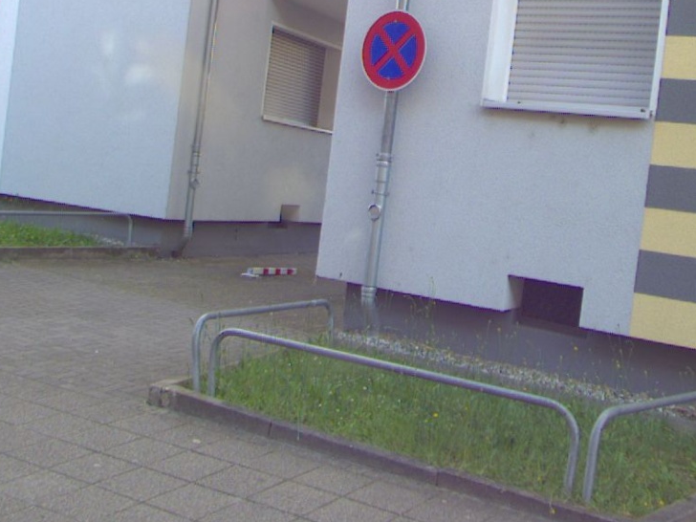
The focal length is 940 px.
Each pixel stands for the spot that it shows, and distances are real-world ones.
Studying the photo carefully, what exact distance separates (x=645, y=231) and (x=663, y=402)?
1.11m

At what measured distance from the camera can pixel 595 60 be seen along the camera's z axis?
6665 millimetres

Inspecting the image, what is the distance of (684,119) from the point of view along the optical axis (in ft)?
19.8

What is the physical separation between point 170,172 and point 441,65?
580cm

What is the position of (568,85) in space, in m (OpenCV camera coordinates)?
(1.63, -1.24, 6.80)

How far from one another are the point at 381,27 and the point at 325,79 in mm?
8389

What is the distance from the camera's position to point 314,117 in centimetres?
1531

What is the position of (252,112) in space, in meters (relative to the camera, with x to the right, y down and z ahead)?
(-1.31, -2.02, 13.23)

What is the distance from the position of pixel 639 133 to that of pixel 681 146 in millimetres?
289

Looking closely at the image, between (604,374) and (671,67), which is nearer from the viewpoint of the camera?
(671,67)

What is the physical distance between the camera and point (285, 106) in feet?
47.9

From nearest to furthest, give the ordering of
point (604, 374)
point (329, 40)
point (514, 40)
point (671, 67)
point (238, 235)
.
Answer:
point (671, 67) → point (604, 374) → point (514, 40) → point (238, 235) → point (329, 40)

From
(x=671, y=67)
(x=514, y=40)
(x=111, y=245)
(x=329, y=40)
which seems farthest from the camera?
(x=329, y=40)

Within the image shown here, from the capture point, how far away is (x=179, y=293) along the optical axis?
31.7 feet

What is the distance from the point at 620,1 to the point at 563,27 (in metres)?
0.44

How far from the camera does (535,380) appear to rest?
260 inches

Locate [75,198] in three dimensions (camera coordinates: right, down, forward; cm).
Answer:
(-359, -81, 1270)

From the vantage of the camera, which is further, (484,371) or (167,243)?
(167,243)

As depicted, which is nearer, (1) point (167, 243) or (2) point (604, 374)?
(2) point (604, 374)

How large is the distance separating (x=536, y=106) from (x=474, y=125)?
0.50 metres

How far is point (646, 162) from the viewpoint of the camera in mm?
6182

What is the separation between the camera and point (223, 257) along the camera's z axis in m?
13.4

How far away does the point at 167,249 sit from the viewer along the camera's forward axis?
1236 centimetres
